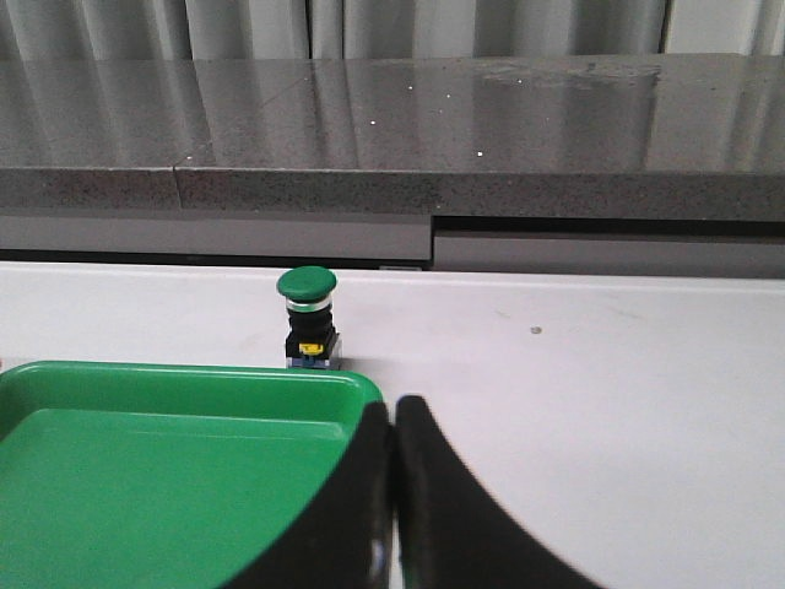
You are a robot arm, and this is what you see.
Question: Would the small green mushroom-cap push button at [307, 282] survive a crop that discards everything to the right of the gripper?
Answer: yes

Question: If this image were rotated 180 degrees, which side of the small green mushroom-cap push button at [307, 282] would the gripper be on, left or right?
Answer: left

